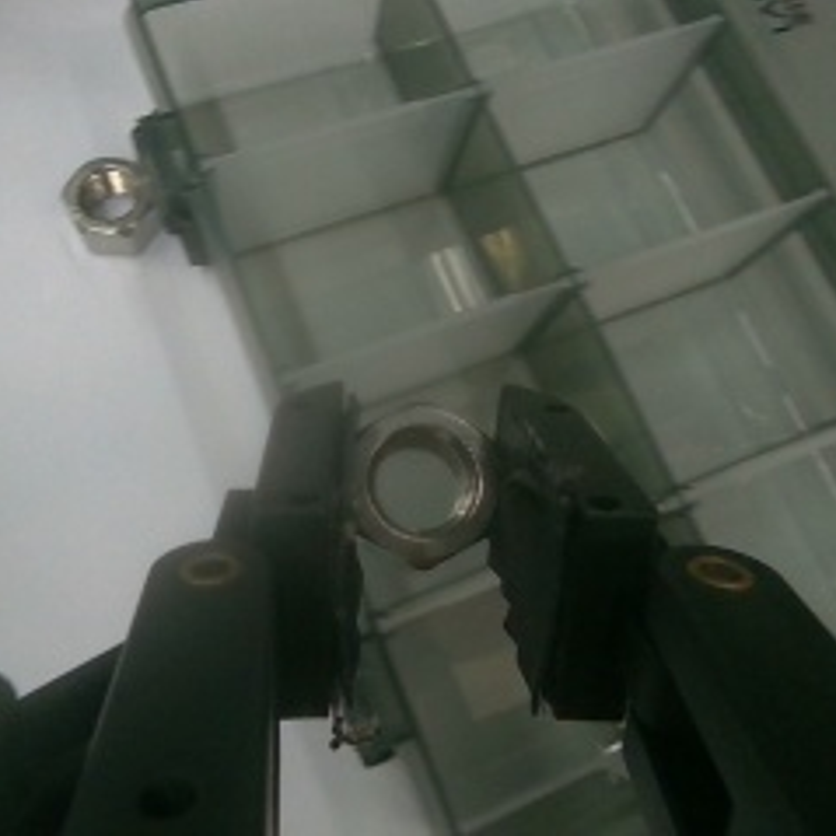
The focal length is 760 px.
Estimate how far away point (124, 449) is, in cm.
18.1
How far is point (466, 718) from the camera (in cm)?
16.8
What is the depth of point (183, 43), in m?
0.183
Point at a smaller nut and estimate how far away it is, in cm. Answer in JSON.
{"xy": [106, 194], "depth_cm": 19.2}
